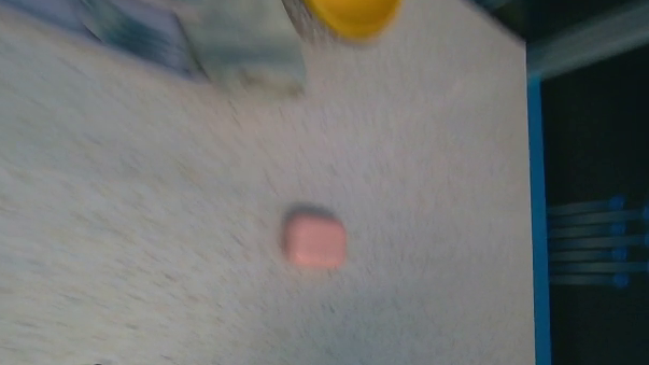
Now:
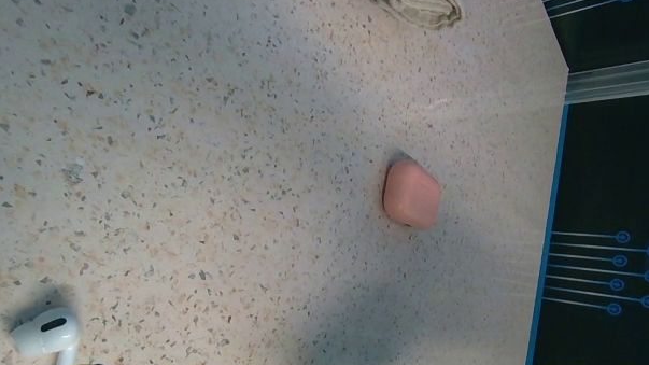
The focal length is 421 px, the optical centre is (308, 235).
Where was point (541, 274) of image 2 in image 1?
[539, 258]
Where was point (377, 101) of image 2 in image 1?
[259, 172]
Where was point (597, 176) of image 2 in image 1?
[581, 145]
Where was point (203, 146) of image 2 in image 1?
[84, 268]
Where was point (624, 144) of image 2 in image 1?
[601, 107]
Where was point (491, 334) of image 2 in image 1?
[470, 334]
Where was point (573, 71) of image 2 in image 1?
[531, 41]
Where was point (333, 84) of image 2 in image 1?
[203, 176]
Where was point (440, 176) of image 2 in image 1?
[357, 208]
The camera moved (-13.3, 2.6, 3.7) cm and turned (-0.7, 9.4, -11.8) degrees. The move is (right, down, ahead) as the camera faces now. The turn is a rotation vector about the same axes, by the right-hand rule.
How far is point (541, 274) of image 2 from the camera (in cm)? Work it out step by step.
Match in image 1: (539, 258)
Lens distortion: small
Without the rotation = (539, 258) rotated by (0.7, -9.4, 11.8) degrees = (448, 288)
Parallax in x = 448 - 541 = -93 px
Pixels from centre = 448 - 308 = 140 px
Depth = (focal length · move right - pixels from centre · move ahead) / parallax = (421 · (-13.3) - 140 · 3.7) / (-93) = (-5599.3 - 518) / (-93) = -6117.3 / (-93) = 65.8 cm
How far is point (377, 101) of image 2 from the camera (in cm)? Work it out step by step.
Match in image 1: (259, 172)
Lens distortion: small
Without the rotation = (259, 172) rotated by (0.7, -9.4, 11.8) degrees = (202, 149)
Parallax in x = 202 - 377 = -175 px
Pixels from centre = 202 - 308 = -106 px
Depth = (focal length · move right - pixels from centre · move ahead) / parallax = (421 · (-13.3) - (-106) · 3.7) / (-175) = (-5599.3 - (-392.2)) / (-175) = -5207.1 / (-175) = 29.8 cm
